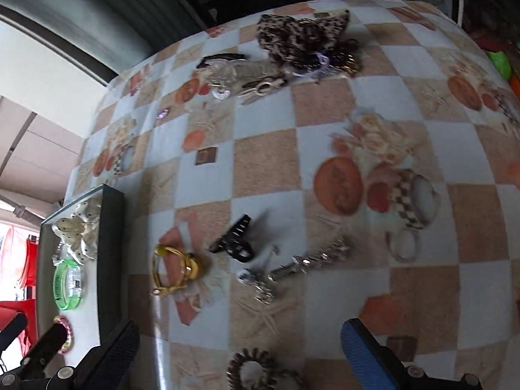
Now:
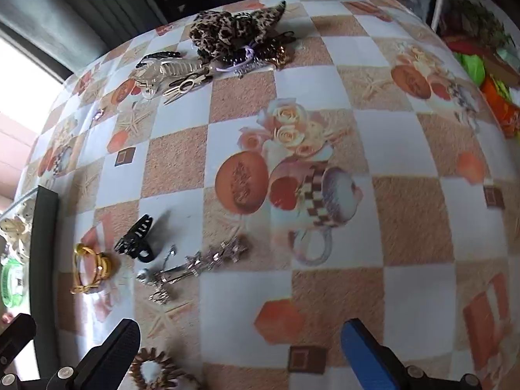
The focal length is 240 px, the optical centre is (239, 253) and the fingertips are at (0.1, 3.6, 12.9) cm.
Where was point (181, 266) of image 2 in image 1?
[288, 265]
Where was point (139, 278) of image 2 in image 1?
[239, 278]
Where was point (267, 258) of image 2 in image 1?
[367, 256]
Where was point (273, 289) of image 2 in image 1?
[373, 285]
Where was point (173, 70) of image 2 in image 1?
[245, 72]
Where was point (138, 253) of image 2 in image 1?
[237, 253]
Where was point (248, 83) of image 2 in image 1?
[326, 89]
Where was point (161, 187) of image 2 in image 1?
[255, 188]
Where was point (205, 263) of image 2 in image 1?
[315, 262]
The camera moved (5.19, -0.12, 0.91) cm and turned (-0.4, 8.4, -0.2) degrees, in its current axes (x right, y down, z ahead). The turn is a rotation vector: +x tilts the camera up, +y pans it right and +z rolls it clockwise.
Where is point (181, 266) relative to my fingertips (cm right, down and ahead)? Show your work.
In image 1: (288, 265)
Lens distortion: small
Corrected for the turn = (288, 265) rotated by (0.4, -8.4, 0.2) degrees = (252, 263)
Disparity in x = 252 - 181 = 71 px
Pixels from centre = 252 - 239 = 13 px
Depth = (focal length × move right - pixels from centre × move ahead) / disparity = (240 × 5.19 - 13 × 0.91) / 71 = (1245.6 - 11.83) / 71 = 1233.77 / 71 = 17.4 cm
Right of the camera = (x - centre x) × depth / focal length = (181 - 239) × 17.4 / 240 = -4.2 cm
Down from the camera = (y - centre y) × depth / focal length = (266 - 253) × 17.4 / 240 = 0.9 cm
From the fingertips = (right, down, depth) - fingertips = (-4.2, 0.9, 17.4) - (0.1, 3.6, 12.9) = (-4.3, -2.7, 4.5) cm
Is that point where the fingertips would close? no
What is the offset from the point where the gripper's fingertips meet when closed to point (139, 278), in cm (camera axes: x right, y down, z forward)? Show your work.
In image 1: (239, 278)
Lens distortion: too large to triangulate
Depth ≈ 17.7 cm
Right of the camera ≈ -7.9 cm
Down from the camera ≈ 2.0 cm
From the fingertips = (right, down, depth) - fingertips = (-7.9, 2.0, 17.7) - (0.1, 3.6, 12.9) = (-8.0, -1.6, 4.8) cm
Is that point where the fingertips would close? no
